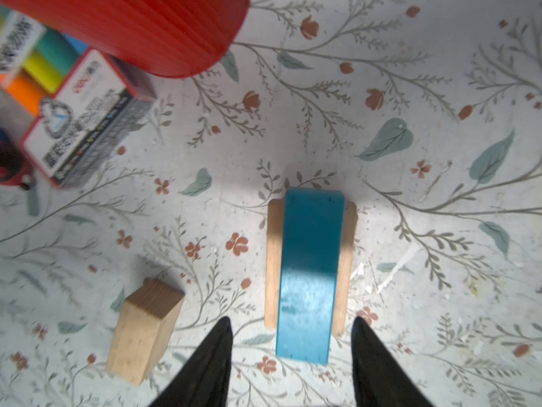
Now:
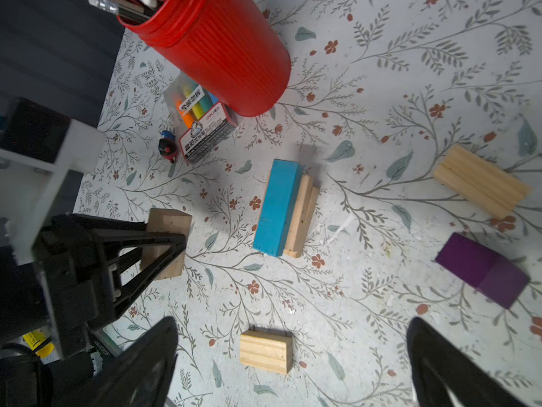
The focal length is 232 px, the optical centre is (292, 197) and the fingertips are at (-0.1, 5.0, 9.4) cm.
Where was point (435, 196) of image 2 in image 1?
out of view
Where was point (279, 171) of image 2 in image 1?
[304, 216]
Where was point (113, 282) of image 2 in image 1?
out of view
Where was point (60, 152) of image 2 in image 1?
out of view
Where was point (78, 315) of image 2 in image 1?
out of view
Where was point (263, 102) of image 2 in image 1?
[203, 43]
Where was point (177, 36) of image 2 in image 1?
out of view
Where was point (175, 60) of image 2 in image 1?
out of view
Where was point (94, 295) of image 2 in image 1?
out of view
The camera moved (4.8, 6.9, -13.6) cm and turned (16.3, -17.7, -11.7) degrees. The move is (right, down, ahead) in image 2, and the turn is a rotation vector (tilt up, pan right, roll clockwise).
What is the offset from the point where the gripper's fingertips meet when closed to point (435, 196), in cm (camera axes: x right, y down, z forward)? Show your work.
Match in image 1: out of view, so can't triangulate
Estimated depth: about 21.2 cm
Right of the camera = (x - centre x) * depth / focal length = (435 - 292) * 21.2 / 232 = 13.1 cm
Down from the camera = (y - centre y) * depth / focal length = (196 - 197) * 21.2 / 232 = -0.1 cm
From the fingertips = (right, down, depth) - fingertips = (13.1, -0.1, 21.2) - (-0.1, 5.0, 9.4) = (13.2, -5.1, 11.8) cm
Would closing now pinch that exact spot? no
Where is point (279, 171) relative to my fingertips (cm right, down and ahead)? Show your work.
Match in image 1: (304, 216)
Lens distortion: small
Corrected for the turn = (304, 216) rotated by (-16.3, 17.7, 11.7) degrees = (371, 300)
Disparity in y = 300 - 171 = 129 px
Pixels from centre = 300 - 197 = 103 px
Depth = (focal length * move down - pixels from centre * move ahead) / disparity = (232 * 6.9 - 103 * (-13.6)) / 129 = (1600.8 - (-1400.8)) / 129 = 3001.6 / 129 = 23.3 cm
Right of the camera = (x - centre x) * depth / focal length = (279 - 292) * 23.3 / 232 = -1.3 cm
Down from the camera = (y - centre y) * depth / focal length = (171 - 197) * 23.3 / 232 = -2.6 cm
From the fingertips = (right, down, depth) - fingertips = (-1.3, -2.6, 23.3) - (-0.1, 5.0, 9.4) = (-1.2, -7.6, 13.9) cm
Would closing now pinch that exact spot? no
